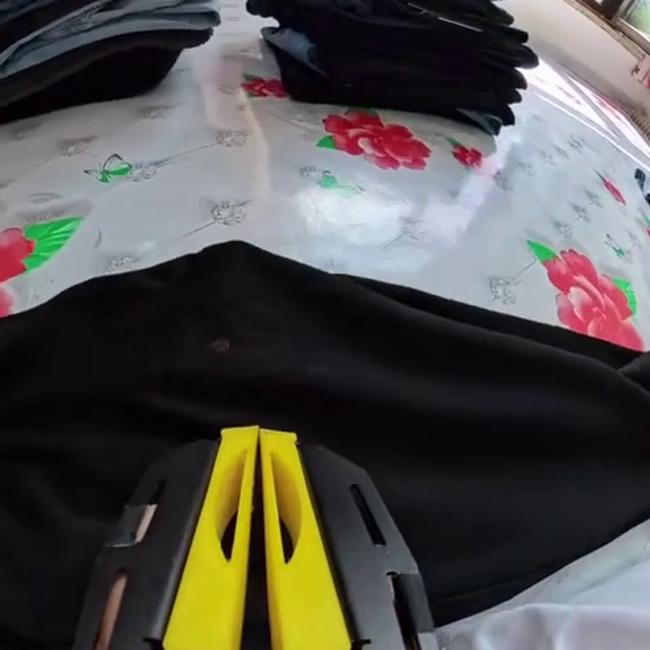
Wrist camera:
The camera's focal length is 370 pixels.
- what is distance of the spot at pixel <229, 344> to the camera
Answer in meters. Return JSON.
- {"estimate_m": 0.255}
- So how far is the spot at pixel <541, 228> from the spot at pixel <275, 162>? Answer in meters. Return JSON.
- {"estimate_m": 0.383}
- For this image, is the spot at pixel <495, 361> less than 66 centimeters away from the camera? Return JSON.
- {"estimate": true}
